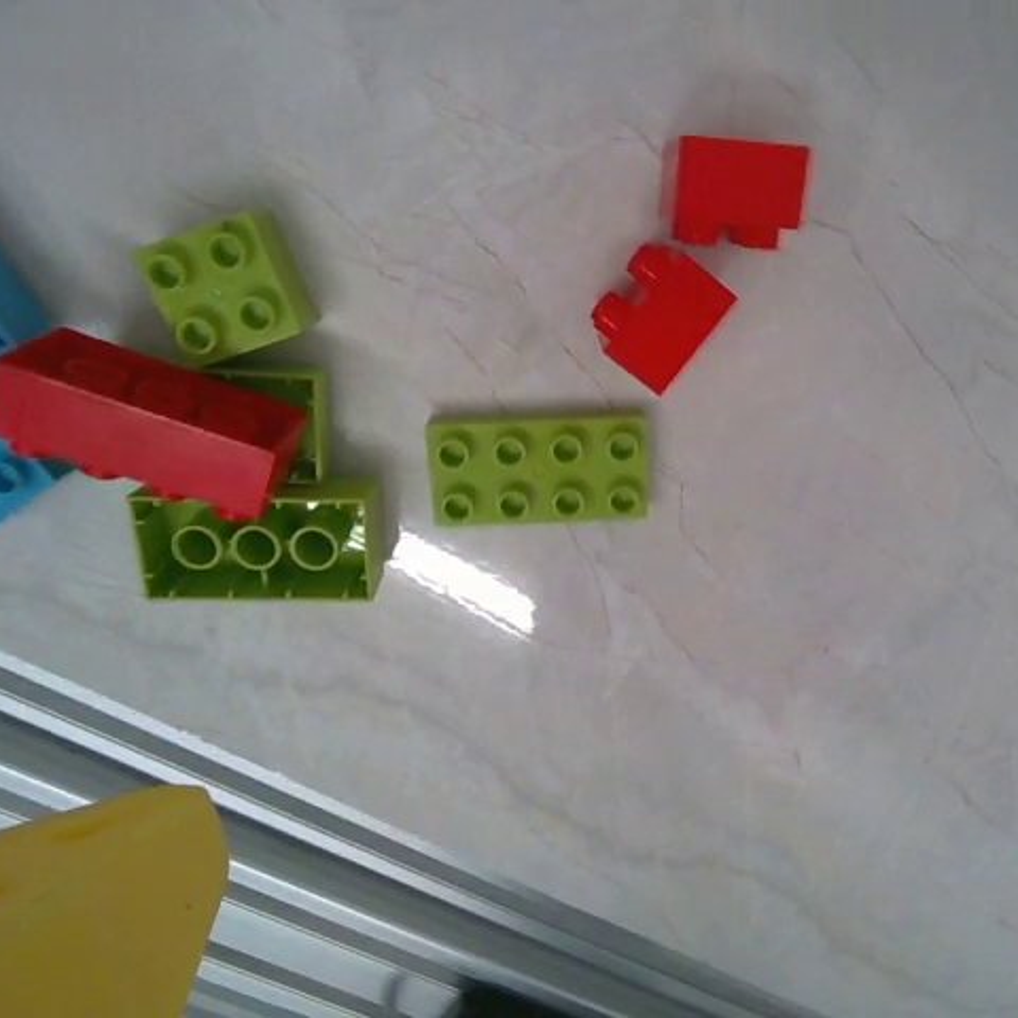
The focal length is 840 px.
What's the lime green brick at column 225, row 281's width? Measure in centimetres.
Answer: 3.4cm
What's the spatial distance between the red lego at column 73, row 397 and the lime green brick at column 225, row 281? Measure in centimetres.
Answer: 4.6cm
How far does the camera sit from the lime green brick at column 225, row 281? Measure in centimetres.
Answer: 20.8cm
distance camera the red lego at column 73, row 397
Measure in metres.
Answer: 0.188m
